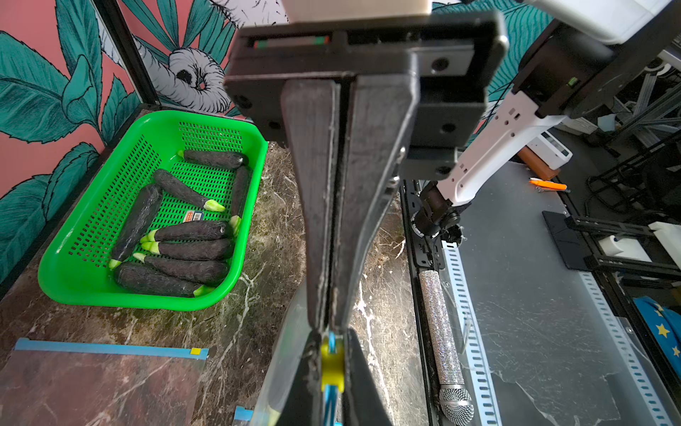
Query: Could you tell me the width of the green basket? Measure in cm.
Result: 27.4 cm
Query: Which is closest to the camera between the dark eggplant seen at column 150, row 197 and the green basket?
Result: the green basket
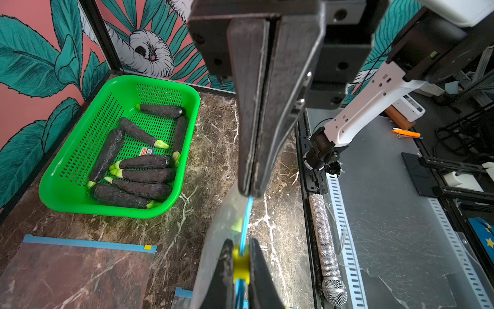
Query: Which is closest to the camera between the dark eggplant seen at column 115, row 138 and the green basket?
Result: the green basket
